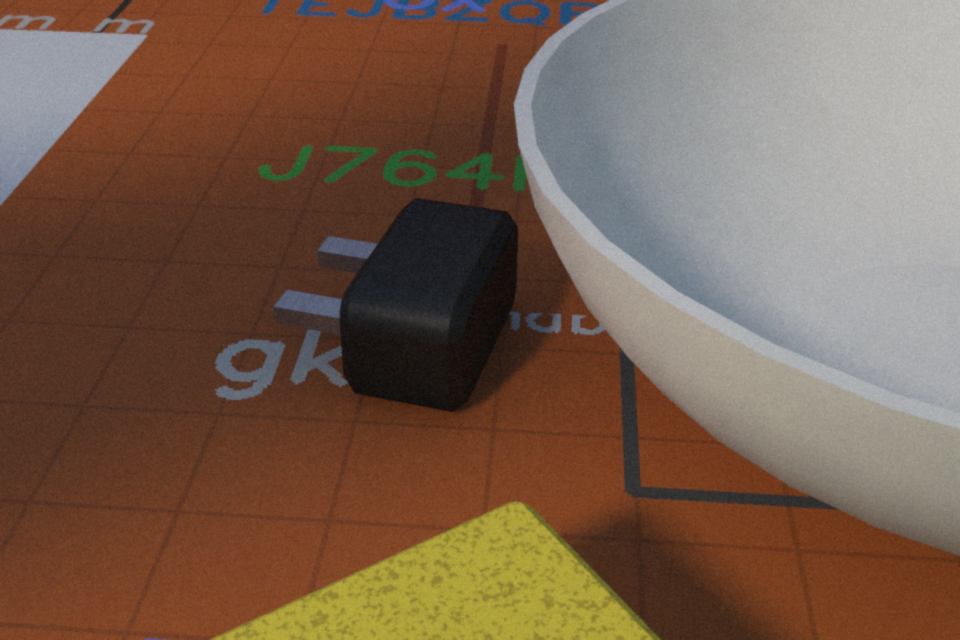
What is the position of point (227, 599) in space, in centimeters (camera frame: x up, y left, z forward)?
(-4.5, 4.0, 18.2)

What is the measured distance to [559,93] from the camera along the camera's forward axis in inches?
8.86

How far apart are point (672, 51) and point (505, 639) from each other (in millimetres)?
162

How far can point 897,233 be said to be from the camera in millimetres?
267

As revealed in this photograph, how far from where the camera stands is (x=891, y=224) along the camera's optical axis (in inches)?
10.61

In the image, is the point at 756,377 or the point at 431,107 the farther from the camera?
the point at 431,107

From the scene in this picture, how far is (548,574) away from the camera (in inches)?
5.80

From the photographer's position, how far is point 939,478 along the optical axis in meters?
0.138

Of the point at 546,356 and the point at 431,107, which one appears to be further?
the point at 431,107

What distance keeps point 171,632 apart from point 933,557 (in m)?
0.125

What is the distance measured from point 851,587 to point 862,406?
0.200 ft

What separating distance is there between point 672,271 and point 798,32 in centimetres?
7.8

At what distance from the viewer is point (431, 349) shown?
0.208 m

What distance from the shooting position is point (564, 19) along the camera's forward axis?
39.7 cm

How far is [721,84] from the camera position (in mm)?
268

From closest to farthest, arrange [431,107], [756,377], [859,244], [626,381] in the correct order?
[756,377], [626,381], [859,244], [431,107]

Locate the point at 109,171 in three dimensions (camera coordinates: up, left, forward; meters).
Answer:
(0.039, 0.098, 0.302)

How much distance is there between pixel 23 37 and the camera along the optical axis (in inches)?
14.93

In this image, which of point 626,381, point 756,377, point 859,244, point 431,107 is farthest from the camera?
point 431,107

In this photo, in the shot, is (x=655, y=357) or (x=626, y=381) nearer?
(x=655, y=357)

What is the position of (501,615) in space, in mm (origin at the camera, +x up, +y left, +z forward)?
(-37, -3, 142)

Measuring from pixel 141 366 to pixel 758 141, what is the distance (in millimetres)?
149

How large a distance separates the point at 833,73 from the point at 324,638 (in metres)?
0.200
